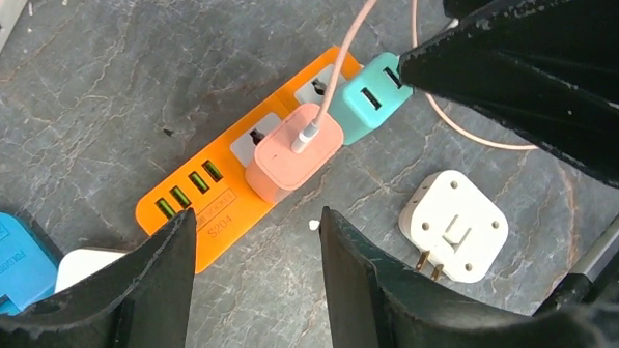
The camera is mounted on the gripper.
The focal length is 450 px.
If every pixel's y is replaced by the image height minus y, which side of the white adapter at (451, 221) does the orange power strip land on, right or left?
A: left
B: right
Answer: A
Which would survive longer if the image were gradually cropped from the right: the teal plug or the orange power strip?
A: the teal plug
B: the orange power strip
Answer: B
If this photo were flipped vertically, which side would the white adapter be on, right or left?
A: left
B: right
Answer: B
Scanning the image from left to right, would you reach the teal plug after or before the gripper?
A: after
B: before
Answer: A
